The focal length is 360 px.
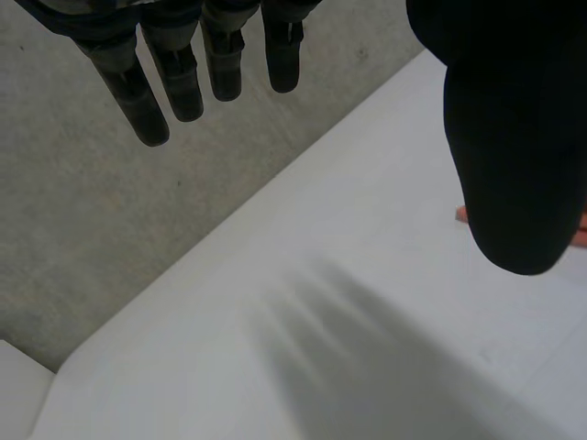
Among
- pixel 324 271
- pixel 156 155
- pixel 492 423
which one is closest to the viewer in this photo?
pixel 492 423

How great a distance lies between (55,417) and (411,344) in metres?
0.461

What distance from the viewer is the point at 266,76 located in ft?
2.060

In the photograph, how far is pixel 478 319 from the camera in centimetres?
19.9

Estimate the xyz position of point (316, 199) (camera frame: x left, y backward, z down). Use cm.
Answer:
(-2.8, -45.6, -3.0)

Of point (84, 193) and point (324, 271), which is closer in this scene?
point (324, 271)

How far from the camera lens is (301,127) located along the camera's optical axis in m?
0.672

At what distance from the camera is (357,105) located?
705 mm

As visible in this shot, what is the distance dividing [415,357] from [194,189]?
500 millimetres

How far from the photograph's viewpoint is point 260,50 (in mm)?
615

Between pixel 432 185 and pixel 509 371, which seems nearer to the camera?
pixel 509 371

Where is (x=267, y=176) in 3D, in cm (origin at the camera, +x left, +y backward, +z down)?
(5.0, -66.6, -8.6)

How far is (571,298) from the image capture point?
7.02 inches

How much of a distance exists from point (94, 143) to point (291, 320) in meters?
0.445

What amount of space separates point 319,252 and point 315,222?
0.062 meters

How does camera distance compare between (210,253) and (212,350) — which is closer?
(212,350)

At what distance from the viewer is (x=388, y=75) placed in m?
0.717

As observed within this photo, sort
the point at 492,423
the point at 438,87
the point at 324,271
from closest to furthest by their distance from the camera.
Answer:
the point at 492,423, the point at 324,271, the point at 438,87

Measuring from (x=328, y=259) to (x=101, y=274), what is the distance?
44.0cm

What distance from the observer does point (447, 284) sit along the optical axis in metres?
0.230

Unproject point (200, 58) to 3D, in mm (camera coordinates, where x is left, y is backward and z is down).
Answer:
(152, -579, -267)

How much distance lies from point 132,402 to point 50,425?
16.7cm

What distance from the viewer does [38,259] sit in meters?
0.554
